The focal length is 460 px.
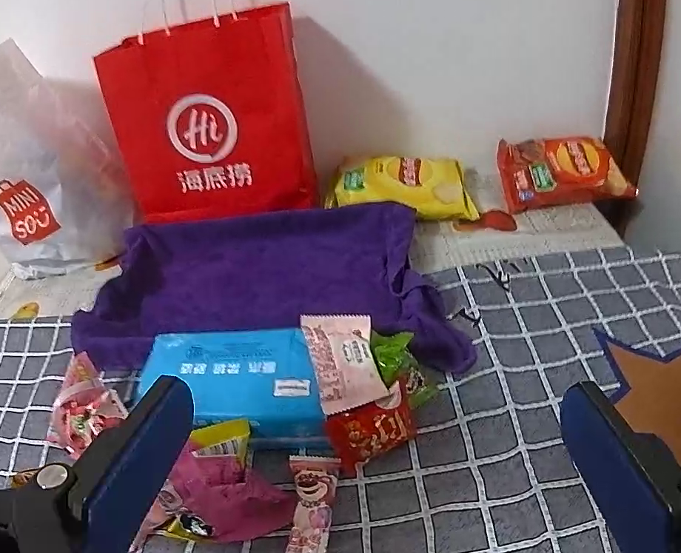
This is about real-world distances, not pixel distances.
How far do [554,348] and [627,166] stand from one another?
1.315ft

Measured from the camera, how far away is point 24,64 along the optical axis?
16.46 inches

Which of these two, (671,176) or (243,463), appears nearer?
(243,463)

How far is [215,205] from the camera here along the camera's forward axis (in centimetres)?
55.4

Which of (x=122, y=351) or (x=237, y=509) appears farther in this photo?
(x=122, y=351)

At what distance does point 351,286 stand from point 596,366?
25.5cm

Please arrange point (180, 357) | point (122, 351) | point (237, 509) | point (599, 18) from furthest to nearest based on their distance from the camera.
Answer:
point (599, 18), point (122, 351), point (180, 357), point (237, 509)

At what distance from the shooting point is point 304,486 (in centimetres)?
29.8

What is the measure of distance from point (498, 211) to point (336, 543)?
45.4cm

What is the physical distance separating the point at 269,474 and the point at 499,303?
10.63 inches

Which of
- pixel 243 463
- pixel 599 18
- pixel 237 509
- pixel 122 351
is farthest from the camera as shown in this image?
pixel 599 18

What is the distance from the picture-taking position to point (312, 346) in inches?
13.15

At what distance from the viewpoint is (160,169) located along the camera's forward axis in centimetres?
52.2

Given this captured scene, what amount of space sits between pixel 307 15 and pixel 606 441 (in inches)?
22.22

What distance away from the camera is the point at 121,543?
0.234 ft

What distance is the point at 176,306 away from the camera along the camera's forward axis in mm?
485

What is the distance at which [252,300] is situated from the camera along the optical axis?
482mm

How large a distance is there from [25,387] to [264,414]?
31.4cm

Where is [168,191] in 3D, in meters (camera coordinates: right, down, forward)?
(-0.219, -0.105, 0.543)

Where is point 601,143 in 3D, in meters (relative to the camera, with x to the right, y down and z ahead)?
(0.378, -0.191, 0.567)

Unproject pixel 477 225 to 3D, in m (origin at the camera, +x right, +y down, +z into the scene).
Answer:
(0.171, -0.063, 0.551)

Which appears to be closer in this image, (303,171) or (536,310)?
(536,310)

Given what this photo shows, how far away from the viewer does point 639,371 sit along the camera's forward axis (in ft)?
1.124
